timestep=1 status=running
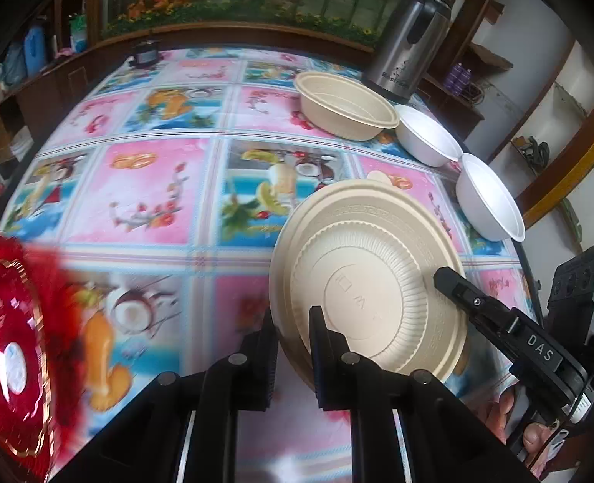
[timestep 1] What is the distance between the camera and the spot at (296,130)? 10.2 inches
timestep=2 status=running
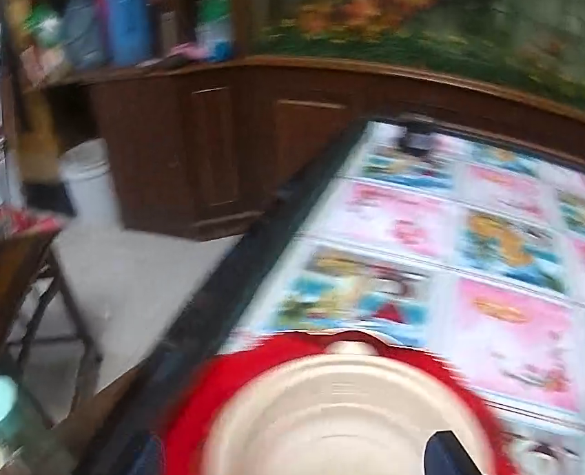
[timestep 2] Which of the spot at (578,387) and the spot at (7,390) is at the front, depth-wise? The spot at (578,387)
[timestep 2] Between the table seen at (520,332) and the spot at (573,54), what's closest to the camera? The table seen at (520,332)
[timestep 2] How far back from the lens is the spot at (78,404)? 40.7 inches
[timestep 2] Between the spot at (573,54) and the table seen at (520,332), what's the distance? 49.5 inches
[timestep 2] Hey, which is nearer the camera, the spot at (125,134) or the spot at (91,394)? The spot at (91,394)
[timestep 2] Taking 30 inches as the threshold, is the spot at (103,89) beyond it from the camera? Yes
